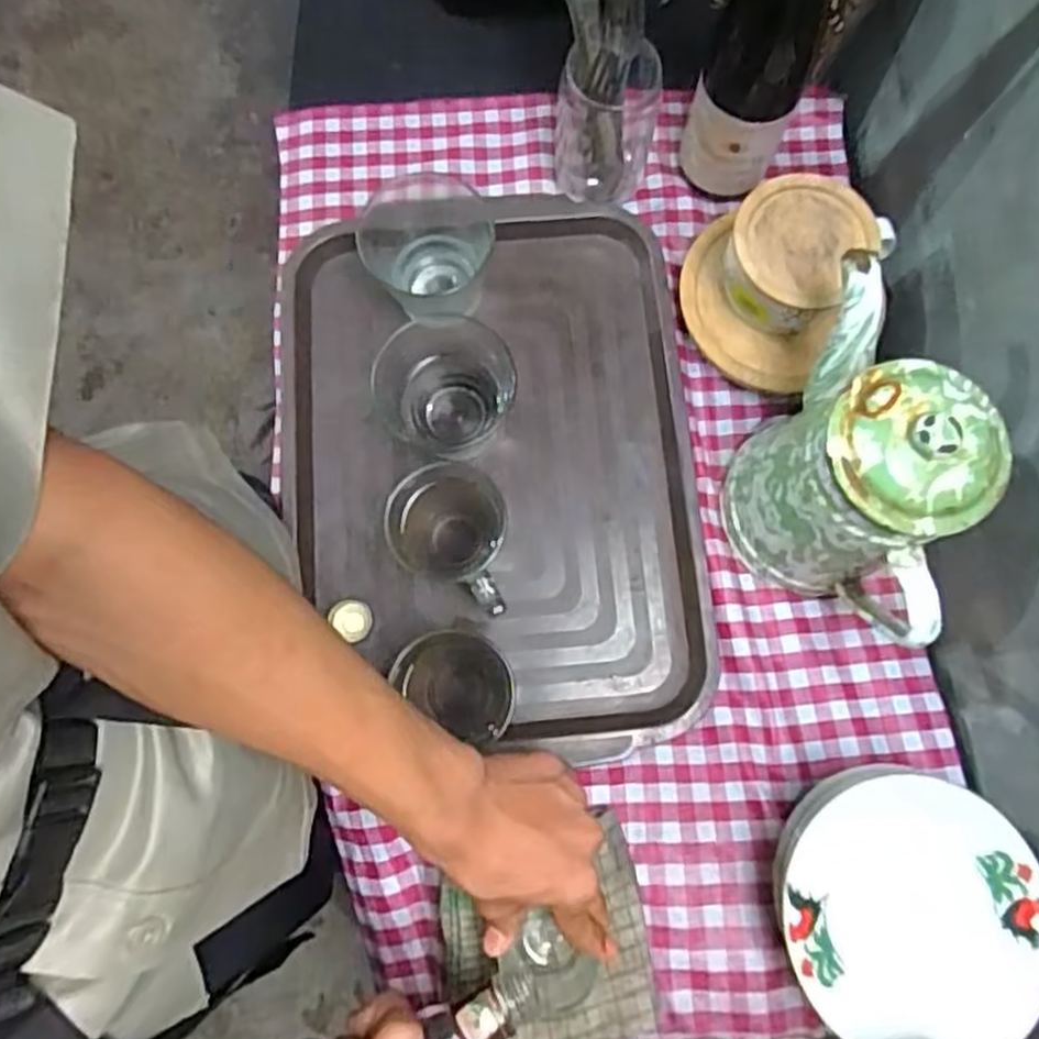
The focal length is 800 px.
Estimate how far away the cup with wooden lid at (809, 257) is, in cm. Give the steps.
Opposite edges: (849, 186), (738, 312)
Actual size ≈ 12.3 cm
Size in pixels = √((849 − 738)² + (312 − 186)²) = 168 px
Distance = focal length × actual size ÷ size in pixels = 800 × 12.3 ÷ 168 = 58.6 cm
